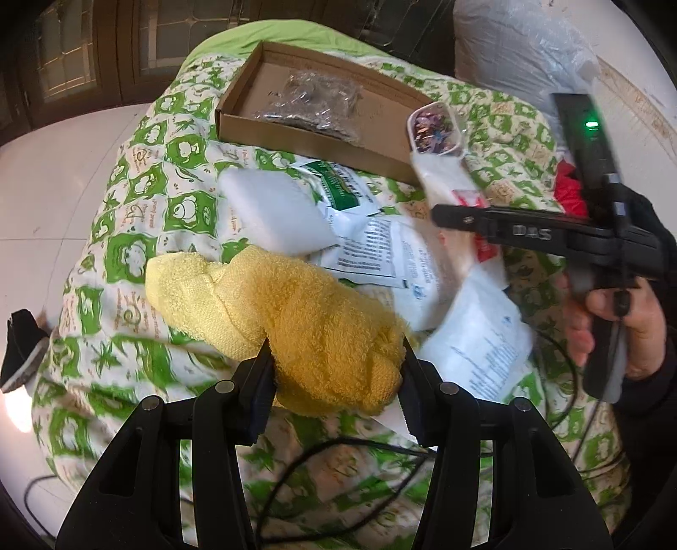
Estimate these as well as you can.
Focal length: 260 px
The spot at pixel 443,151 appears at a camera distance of 0.266m.
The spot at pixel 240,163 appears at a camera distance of 0.205m.
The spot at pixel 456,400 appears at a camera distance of 0.068m.
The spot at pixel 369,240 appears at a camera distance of 0.223m.
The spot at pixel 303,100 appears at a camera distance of 0.219m.
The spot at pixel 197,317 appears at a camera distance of 0.105m.
